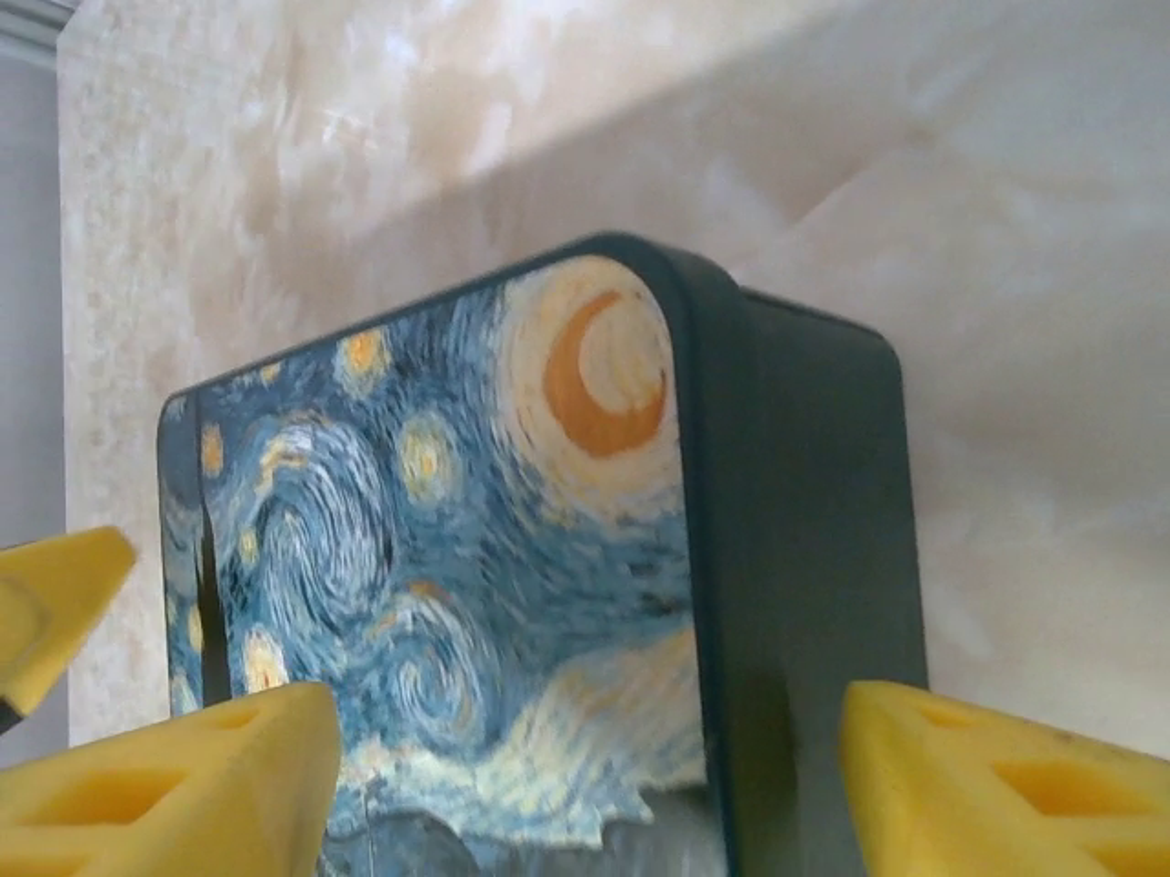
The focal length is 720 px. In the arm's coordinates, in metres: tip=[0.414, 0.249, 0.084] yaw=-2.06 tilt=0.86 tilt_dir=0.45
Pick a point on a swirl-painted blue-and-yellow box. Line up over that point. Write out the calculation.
Swirl-painted blue-and-yellow box: at (574, 516)
Spot straight below the gripper: (590, 717)
Error right in the image ≈ -0.001 m
Error up in the image ≈ 0.025 m
Image right, in the arm's axes = (cos(yaw), sin(yaw)) = (cos(-2.06), sin(-2.06)) = (-0.470, -0.883)
Image up, in the arm's axes = (-sin(yaw), cos(yaw)) = (0.883, -0.470)
Move = error right · image right + error up · image up = -0.001 · (-0.470, -0.883) + 0.025 · (0.883, -0.470) = (0.023, -0.011) m
Target = tip + move = (0.414, 0.249) + (0.023, -0.011) = (0.437, 0.238) m
Distance to move = √(0.023² + (-0.011)²) = 0.025 m
Lined up already (within 0.02 m)? 0.025 ≥ 0.02, so no
